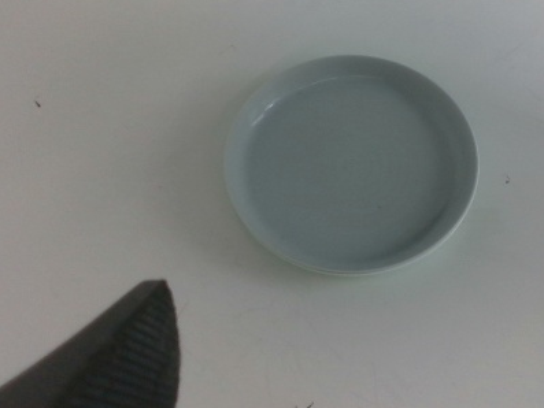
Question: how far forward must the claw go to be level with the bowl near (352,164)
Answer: 35.3 cm.

